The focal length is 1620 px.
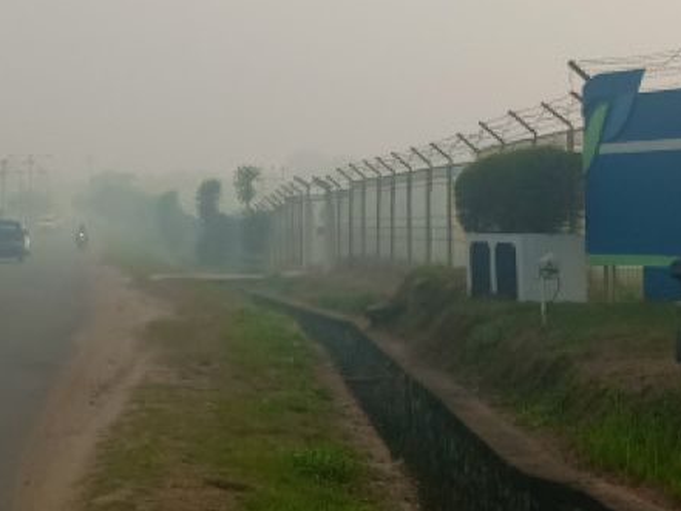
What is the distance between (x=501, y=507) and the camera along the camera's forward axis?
10948 mm

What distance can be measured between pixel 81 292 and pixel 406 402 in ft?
63.2

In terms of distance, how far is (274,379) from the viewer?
17.4 m

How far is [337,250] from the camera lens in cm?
4213

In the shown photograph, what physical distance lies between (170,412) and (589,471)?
4.22 meters

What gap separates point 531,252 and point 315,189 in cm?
2857

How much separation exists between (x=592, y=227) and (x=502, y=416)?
5949 millimetres

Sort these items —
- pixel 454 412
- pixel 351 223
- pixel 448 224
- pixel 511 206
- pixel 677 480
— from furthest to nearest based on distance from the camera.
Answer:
pixel 351 223 > pixel 448 224 > pixel 511 206 > pixel 454 412 > pixel 677 480

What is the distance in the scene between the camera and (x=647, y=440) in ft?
35.3

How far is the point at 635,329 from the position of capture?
49.3 feet

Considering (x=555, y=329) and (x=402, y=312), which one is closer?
(x=555, y=329)

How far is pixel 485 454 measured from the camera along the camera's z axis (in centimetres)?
1165

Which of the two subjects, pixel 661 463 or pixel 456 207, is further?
pixel 456 207

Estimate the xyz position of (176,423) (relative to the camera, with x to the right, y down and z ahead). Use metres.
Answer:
(-1.30, 1.33, 12.97)

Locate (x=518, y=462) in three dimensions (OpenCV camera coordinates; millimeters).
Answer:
(1149, 1334, 10611)

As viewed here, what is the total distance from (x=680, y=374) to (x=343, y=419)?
15.4ft

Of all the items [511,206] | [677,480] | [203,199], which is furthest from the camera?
[203,199]

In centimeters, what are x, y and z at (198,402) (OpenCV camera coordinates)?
(-127, 131, 1464)

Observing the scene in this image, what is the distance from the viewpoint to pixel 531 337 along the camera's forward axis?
640 inches

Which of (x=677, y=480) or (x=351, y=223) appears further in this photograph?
(x=351, y=223)

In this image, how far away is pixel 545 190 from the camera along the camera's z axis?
817 inches

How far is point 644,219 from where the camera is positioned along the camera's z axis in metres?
18.5

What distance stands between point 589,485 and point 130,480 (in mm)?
2820
